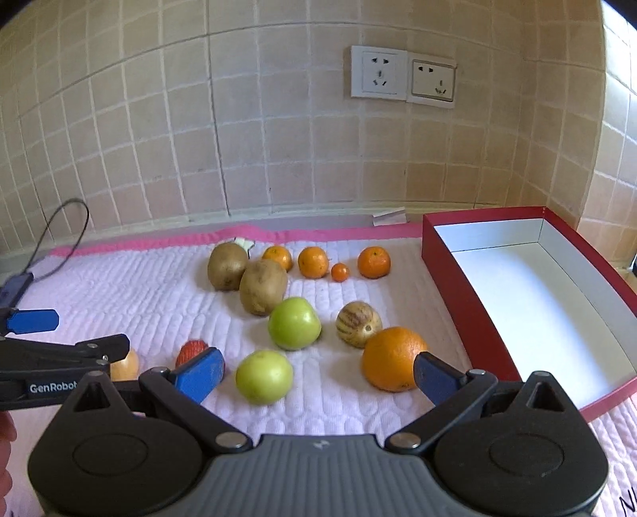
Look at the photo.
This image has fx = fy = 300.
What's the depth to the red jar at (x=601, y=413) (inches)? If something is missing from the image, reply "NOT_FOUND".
NOT_FOUND
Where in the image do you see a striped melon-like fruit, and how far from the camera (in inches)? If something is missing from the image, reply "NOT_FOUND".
(x=358, y=323), 10.2 inches
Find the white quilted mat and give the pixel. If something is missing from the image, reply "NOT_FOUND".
(x=139, y=286)
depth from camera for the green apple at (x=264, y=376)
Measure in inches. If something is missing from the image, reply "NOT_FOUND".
Roughly 8.3 inches.
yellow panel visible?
No
